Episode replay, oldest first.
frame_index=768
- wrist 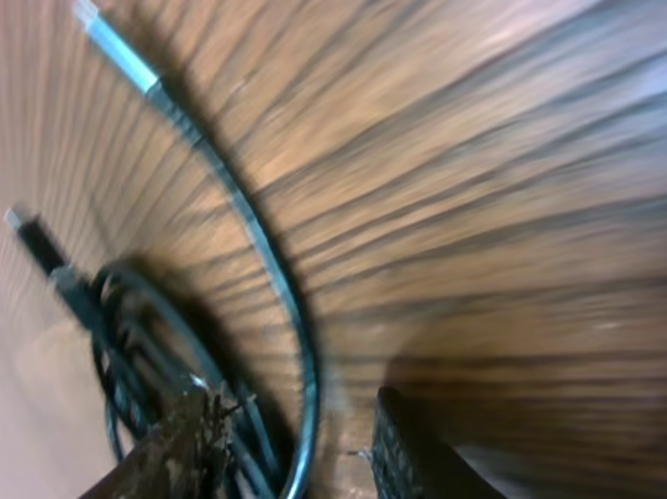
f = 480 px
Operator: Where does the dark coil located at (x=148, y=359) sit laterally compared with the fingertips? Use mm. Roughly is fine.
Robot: left by 59
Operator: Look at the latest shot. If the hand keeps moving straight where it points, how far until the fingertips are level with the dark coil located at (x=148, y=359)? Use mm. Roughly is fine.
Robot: 69
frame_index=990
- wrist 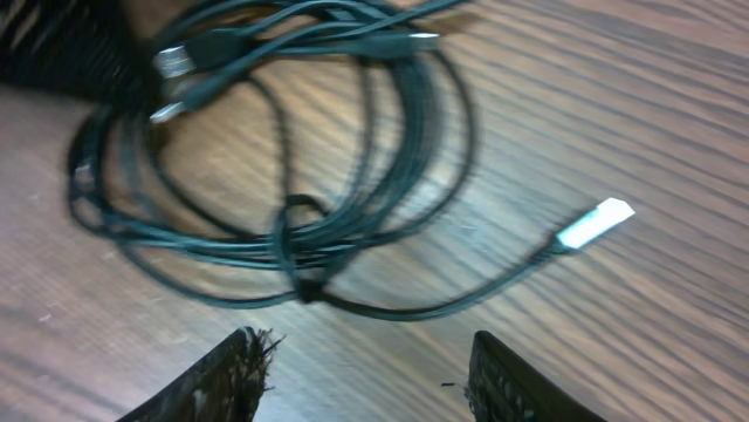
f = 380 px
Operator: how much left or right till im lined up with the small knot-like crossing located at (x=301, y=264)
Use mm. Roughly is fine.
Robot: left by 32
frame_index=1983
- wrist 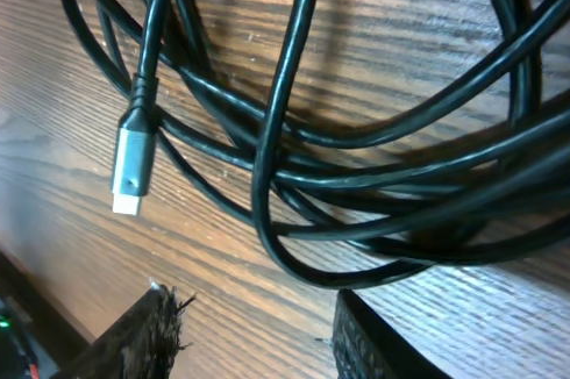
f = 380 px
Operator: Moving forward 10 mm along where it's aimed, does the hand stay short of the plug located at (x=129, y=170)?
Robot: Yes
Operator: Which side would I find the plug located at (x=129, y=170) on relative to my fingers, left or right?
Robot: left
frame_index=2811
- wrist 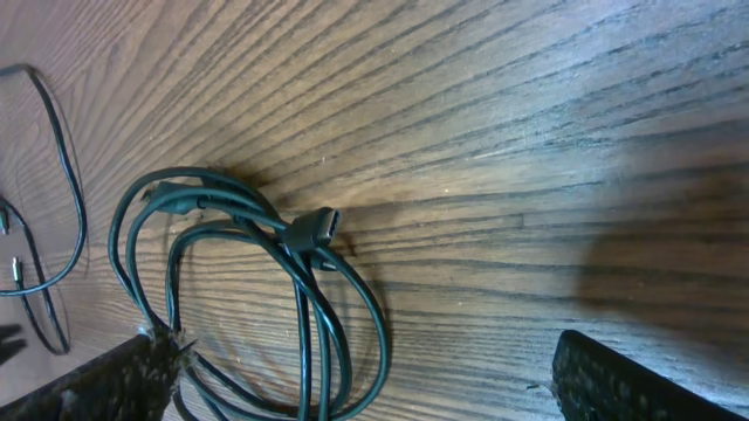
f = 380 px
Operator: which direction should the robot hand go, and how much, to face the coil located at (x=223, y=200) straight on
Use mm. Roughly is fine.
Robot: left by 68; up by 3
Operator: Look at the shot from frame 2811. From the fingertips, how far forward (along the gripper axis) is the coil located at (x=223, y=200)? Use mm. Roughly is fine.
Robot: 87
